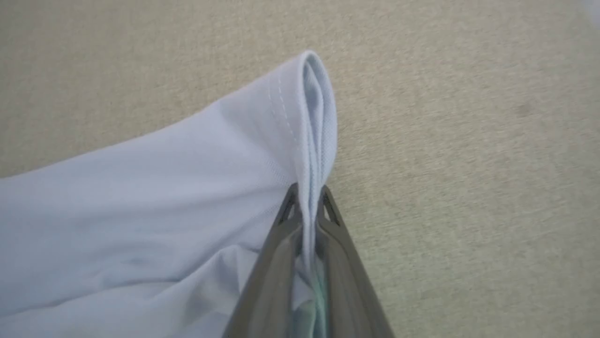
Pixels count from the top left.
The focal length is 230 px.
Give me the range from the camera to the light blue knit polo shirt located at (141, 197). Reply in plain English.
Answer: 13.8 cm, roughly.
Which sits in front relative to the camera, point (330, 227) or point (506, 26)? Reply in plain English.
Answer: point (330, 227)
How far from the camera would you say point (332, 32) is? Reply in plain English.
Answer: 16.2 cm.
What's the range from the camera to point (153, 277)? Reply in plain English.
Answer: The depth is 13.3 cm.
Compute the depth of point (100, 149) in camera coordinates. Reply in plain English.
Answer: It's 14.8 cm away.
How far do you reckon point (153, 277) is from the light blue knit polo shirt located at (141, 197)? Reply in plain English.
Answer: That's roughly 4.7 cm.
